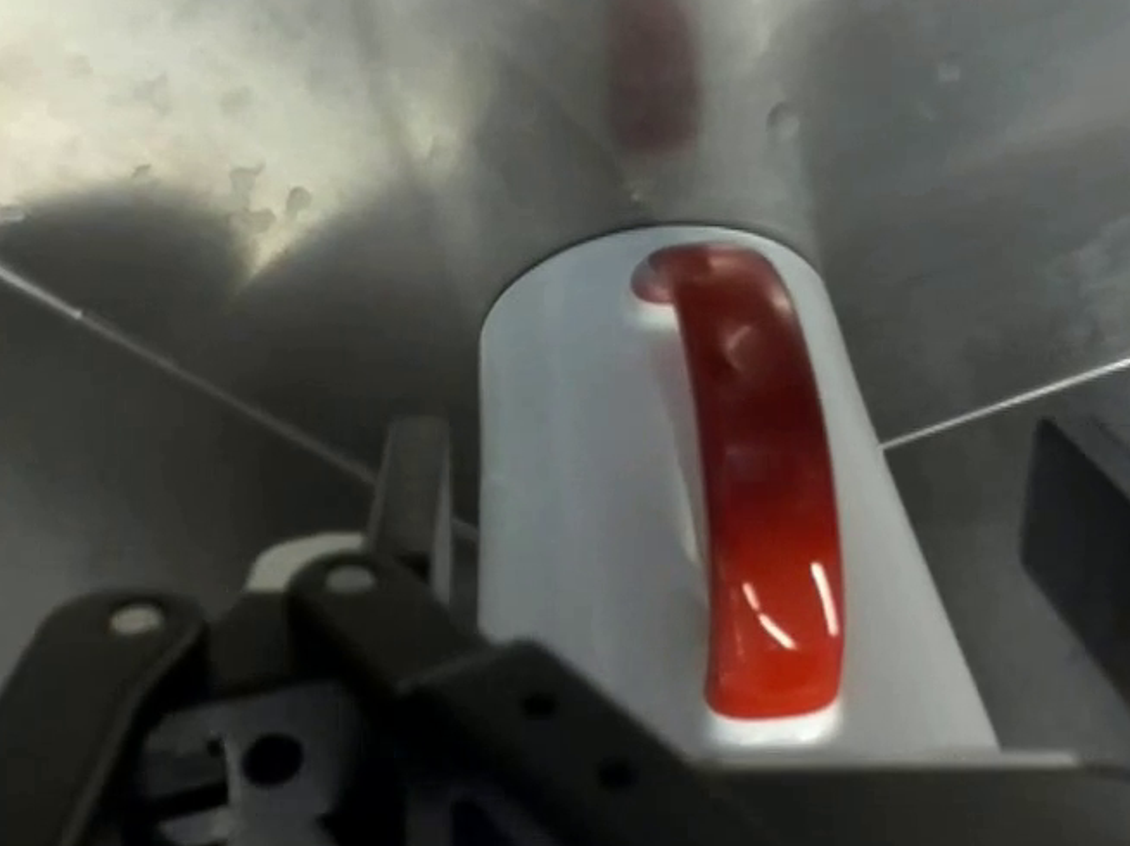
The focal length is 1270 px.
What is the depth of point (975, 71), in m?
0.209
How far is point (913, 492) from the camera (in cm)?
31.9
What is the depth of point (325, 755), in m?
0.116
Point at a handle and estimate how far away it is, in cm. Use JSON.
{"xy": [761, 429], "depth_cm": 16.9}
